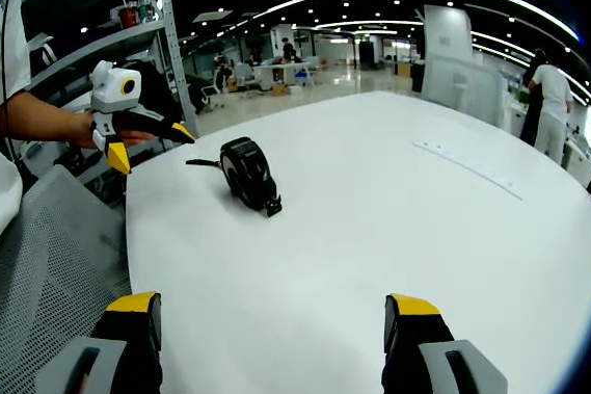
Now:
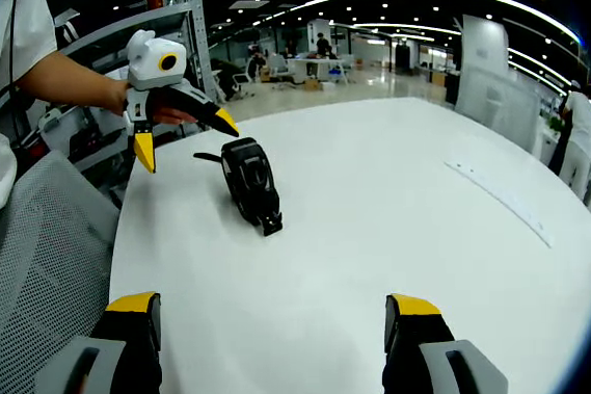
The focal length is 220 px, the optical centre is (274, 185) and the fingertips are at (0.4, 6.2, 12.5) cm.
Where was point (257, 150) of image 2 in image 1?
[253, 145]
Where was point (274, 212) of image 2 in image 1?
[273, 196]
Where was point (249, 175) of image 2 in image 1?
[250, 166]
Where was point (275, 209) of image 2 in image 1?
[274, 194]
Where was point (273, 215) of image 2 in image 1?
[273, 198]
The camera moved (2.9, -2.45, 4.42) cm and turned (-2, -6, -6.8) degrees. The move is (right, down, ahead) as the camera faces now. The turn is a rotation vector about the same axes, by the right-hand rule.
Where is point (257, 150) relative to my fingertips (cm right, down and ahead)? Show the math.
Same point in image 1: (253, 145)
Lens distortion: small
Corrected for the turn = (253, 145) rotated by (2, 6, 6.8) degrees = (281, 136)
Parallax in x = 281 - 257 = 24 px
Pixels from centre = 281 - 274 = 7 px
Depth = (focal length × move right - pixels from centre × move ahead) / parallax = (220 × 2.9 - 7 × 4.42) / 24 = (638 - 30.94) / 24 = 607.06 / 24 = 25.3 cm
Right of the camera = (x - centre x) × depth / focal length = (257 - 274) × 25.3 / 220 = -2.0 cm
Down from the camera = (y - centre y) × depth / focal length = (150 - 185) × 25.3 / 220 = -4.0 cm
From the fingertips = (right, down, depth) - fingertips = (-2.0, -4.0, 25.3) - (0.4, 6.2, 12.5) = (-2.4, -10.2, 12.8) cm
If I closed now, would that point be between the fingertips? no
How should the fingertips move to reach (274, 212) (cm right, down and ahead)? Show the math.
Same point in image 1: (273, 196)
Lens distortion: small
Corrected for the turn = (273, 196) rotated by (2, 6, 6.8) degrees = (295, 190)
Parallax in y = 190 - 212 = -22 px
Pixels from centre = 190 - 185 = 5 px
Depth = (focal length × move down - pixels from centre × move ahead) / parallax = (220 × (-2.45) - 5 × 4.42) / (-22) = (-539 - 22.1) / (-22) = -561.1 / (-22) = 25.5 cm
Right of the camera = (x - centre x) × depth / focal length = (274 - 274) × 25.5 / 220 = 0.0 cm
Down from the camera = (y - centre y) × depth / focal length = (212 - 185) × 25.5 / 220 = 3.1 cm
From the fingertips = (right, down, depth) - fingertips = (0.0, 3.1, 25.5) - (0.4, 6.2, 12.5) = (-0.4, -3.1, 13.0) cm
If I closed now, would that point be between the fingertips? no
